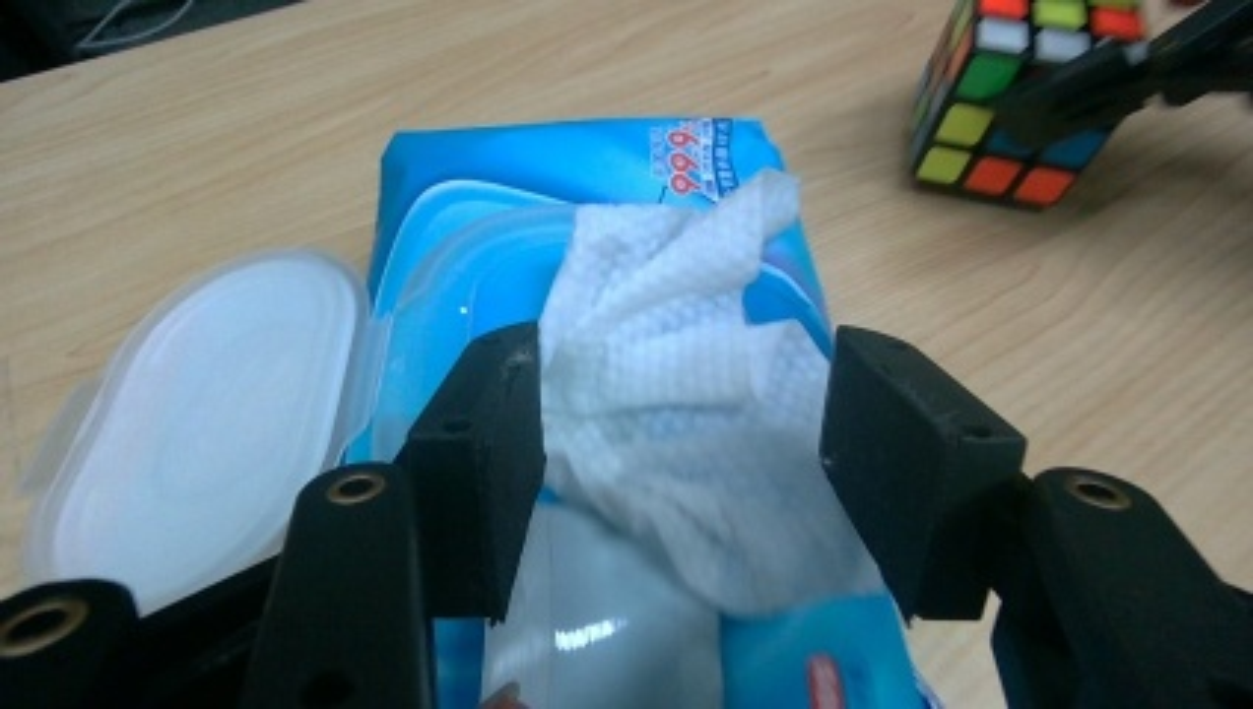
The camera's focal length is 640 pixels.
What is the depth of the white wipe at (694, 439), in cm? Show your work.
Actual span ≈ 8.3 cm
Endpoints: (645, 209), (731, 611)
Span in pixels = √((731 − 645)² + (611 − 209)²) = 411 px
Distance = focal length × actual span ÷ span in pixels = 640 × 8.3 ÷ 411 = 12.9 cm
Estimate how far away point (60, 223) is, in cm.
25.9
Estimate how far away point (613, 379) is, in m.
0.130
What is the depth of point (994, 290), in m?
0.231
